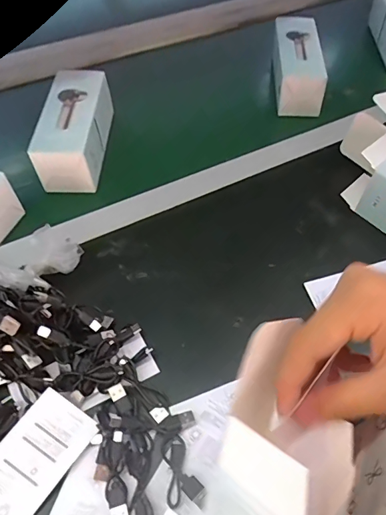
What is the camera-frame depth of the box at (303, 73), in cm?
61.4
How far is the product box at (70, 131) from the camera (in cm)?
51.6
